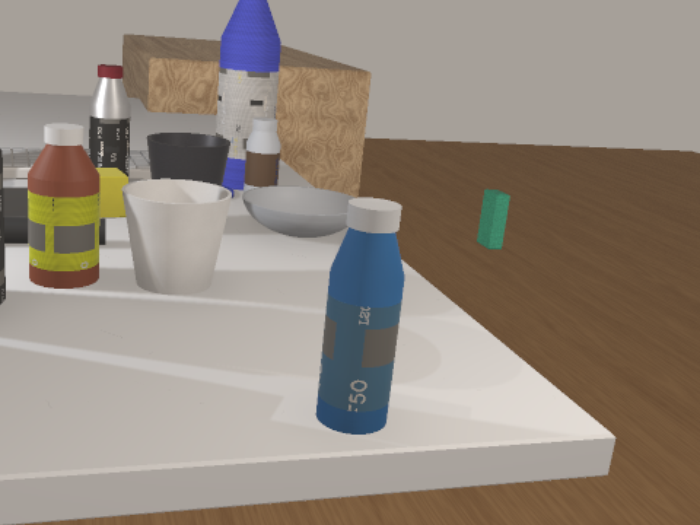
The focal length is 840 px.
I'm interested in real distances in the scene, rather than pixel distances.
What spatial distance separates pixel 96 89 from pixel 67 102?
2.508 feet

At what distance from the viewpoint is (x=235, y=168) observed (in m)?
1.061

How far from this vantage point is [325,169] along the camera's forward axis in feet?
5.953

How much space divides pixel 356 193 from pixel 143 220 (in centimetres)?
121.9

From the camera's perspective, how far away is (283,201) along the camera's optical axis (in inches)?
37.47

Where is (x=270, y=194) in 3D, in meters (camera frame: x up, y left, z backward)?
(0.077, 0.091, -0.945)

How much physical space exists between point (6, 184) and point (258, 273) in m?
0.410

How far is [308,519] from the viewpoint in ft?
4.752

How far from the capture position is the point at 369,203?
0.472 m

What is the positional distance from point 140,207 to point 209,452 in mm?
261

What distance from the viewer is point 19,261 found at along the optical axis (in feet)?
2.360

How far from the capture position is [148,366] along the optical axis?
547 mm

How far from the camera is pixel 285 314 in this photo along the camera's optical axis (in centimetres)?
66.5

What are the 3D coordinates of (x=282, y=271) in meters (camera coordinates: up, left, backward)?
(-0.009, 0.063, -0.767)

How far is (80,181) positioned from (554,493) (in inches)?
49.28

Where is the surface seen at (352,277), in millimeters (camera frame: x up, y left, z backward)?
(-8, -1, -465)

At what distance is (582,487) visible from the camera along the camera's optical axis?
5.429 feet
